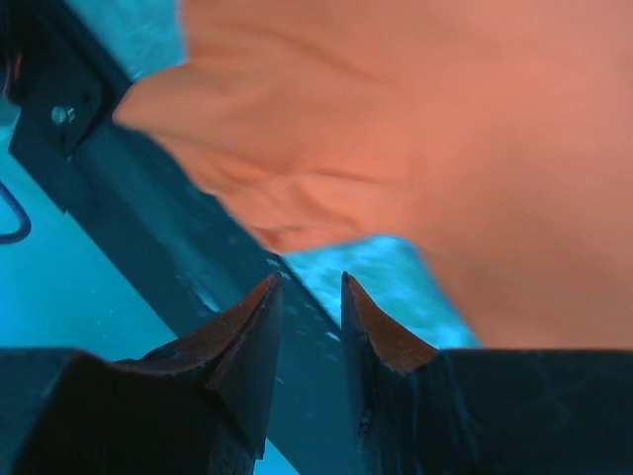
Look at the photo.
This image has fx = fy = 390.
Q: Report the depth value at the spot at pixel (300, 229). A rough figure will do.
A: The range from the camera to the spot at pixel (300, 229) is 24 centimeters.
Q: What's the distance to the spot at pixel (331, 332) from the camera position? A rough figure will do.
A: The image puts the spot at pixel (331, 332) at a depth of 25 centimeters.
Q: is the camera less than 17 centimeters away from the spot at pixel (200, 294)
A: no
